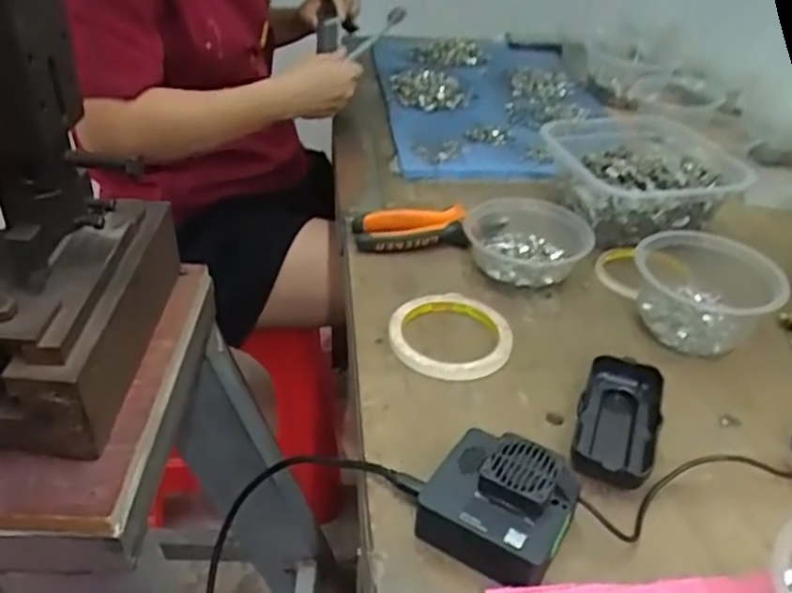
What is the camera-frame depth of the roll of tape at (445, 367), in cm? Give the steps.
Opposite edges: (388, 336), (513, 336)
Actual size across the line of sight ≈ 10.0 cm
Size in pixels = 513 − 388 = 125 px
Focal length ≈ 690 px
Depth = focal length × actual size ÷ size in pixels = 690 × 10.0 ÷ 125 = 55.2 cm
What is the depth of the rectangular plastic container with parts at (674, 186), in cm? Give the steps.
Opposite edges: (560, 193), (751, 167)
Actual size across the line of sight ≈ 20.4 cm
Size in pixels = √((751 − 560)² + (193 − 167)²) = 193 px
Depth = focal length × actual size ÷ size in pixels = 690 × 20.4 ÷ 193 = 72.9 cm
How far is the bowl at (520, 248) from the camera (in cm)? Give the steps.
Opposite edges: (466, 236), (595, 236)
Actual size across the line of sight ≈ 12.2 cm
Size in pixels = 595 − 466 = 129 px
Depth = focal length × actual size ÷ size in pixels = 690 × 12.2 ÷ 129 = 65.3 cm
